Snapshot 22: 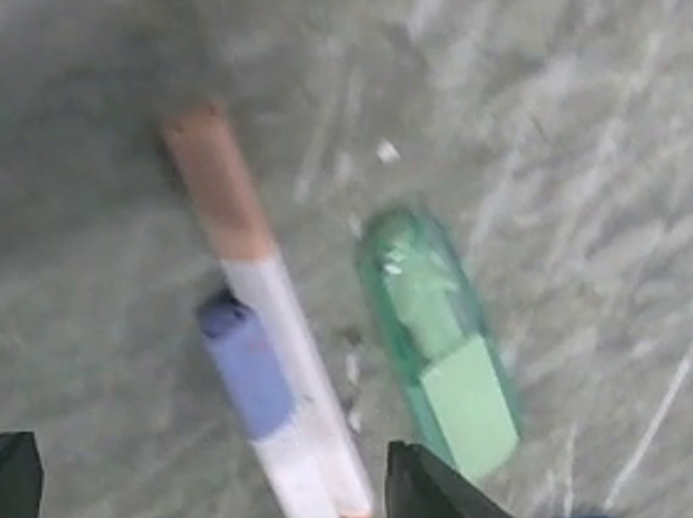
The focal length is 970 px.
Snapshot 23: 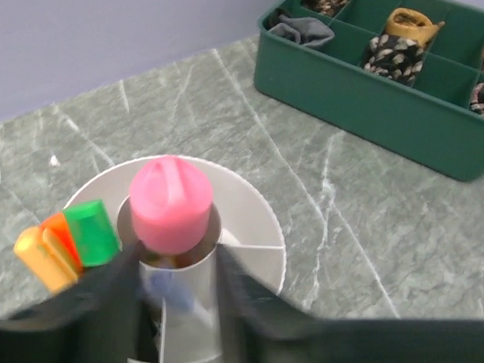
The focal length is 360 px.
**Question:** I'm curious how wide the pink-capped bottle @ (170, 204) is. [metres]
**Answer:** 0.040m

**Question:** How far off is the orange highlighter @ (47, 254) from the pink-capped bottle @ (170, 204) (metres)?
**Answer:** 0.074m

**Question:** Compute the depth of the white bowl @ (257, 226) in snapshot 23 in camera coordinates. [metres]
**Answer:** 0.254m

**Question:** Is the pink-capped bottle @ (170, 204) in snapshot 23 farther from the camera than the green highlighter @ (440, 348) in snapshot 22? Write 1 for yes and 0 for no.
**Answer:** 0

